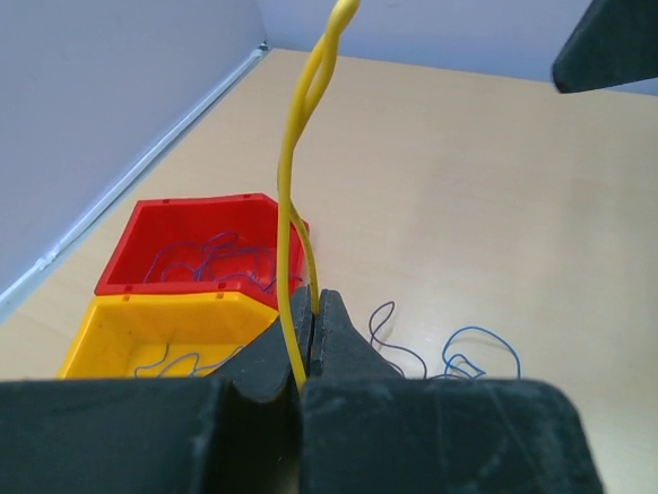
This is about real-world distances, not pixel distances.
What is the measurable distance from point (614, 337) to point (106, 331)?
45.7cm

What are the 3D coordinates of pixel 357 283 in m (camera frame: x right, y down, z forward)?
(0.030, 0.038, 0.464)

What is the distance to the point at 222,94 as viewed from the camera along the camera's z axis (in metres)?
0.75

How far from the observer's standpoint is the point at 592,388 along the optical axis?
0.36m

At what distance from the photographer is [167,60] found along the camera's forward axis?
64.8 cm

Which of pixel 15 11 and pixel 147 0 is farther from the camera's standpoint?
pixel 147 0

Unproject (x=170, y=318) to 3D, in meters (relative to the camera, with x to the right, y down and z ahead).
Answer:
(-0.144, 0.065, 0.402)

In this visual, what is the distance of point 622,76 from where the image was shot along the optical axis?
184 mm

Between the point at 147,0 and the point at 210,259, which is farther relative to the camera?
the point at 147,0

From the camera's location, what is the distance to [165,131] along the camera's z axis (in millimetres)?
681

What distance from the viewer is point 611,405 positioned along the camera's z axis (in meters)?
0.35

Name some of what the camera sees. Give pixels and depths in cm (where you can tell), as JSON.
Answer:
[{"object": "red bin", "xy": [140, 236], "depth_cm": 45.8}, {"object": "yellow cable", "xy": [286, 164]}]

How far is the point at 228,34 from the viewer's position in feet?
2.46

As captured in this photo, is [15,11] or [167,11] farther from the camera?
[167,11]

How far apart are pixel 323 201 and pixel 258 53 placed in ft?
1.39

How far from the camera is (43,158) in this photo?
0.52m

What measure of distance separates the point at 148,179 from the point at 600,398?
1.925 feet

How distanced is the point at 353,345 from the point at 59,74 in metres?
0.57
